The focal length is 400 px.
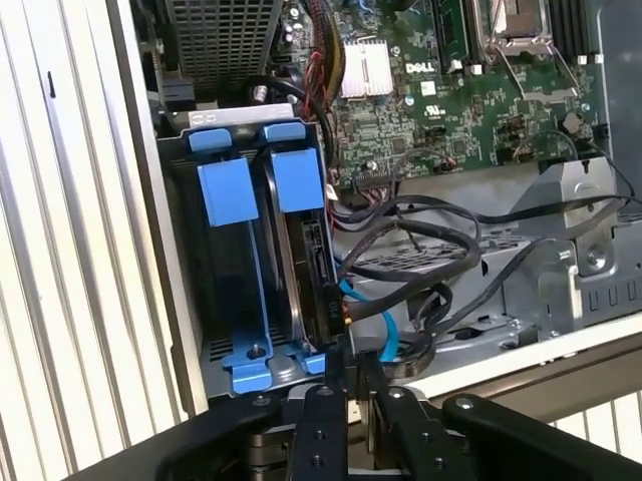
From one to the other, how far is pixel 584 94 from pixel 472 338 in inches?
11.73

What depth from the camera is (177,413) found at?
1.028 ft

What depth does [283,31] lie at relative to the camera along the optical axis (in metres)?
0.300

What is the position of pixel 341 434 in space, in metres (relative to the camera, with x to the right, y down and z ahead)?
(0.005, 0.040, 0.084)

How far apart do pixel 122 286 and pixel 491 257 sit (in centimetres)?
26.9

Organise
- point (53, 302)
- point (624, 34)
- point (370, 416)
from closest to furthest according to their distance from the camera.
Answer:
point (370, 416)
point (53, 302)
point (624, 34)

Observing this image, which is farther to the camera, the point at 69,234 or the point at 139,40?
the point at 69,234

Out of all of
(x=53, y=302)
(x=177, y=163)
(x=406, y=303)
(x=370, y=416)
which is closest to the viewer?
(x=370, y=416)

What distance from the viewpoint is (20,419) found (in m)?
0.281

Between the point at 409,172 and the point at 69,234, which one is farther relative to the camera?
the point at 409,172

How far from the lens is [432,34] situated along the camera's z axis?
1.111 ft

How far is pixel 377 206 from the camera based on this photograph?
32.2 centimetres

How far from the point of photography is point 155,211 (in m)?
0.150

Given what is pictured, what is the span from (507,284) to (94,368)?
11.92 inches

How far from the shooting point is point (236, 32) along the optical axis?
203mm

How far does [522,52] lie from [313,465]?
40.9 centimetres

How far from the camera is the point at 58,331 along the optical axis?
28.8 centimetres

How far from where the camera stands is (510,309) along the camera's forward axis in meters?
0.265

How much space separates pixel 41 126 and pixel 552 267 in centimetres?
35.1

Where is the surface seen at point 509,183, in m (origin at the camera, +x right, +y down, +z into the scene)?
(0.181, -0.059, 0.379)

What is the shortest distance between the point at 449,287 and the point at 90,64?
30.4 centimetres

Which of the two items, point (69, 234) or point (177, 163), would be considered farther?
point (69, 234)

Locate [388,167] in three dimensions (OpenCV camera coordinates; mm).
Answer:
(57, -65, 331)
